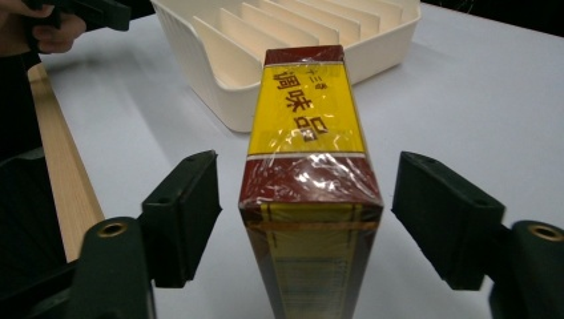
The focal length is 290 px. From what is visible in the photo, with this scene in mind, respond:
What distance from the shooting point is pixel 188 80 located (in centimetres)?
28.5

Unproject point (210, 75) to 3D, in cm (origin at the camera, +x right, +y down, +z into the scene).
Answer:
(-5.0, -6.0, 20.6)

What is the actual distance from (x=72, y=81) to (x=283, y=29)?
259mm

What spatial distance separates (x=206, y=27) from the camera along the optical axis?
264 mm

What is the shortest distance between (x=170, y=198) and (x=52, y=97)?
1.187 feet

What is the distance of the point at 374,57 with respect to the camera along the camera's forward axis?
0.27 metres

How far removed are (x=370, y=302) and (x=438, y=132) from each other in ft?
0.51

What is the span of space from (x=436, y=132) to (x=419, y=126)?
0.046ft

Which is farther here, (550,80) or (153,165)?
(550,80)

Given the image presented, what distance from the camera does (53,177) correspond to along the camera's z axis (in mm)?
239

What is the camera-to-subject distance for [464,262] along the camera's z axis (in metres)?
0.07

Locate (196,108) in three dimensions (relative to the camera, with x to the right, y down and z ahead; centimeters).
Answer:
(-8.3, -5.0, 28.1)

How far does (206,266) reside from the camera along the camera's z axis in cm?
17.1

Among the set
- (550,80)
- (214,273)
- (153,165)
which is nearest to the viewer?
(214,273)

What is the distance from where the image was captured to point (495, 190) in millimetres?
196

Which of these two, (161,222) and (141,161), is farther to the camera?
(141,161)

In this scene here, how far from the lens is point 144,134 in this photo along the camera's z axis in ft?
0.85
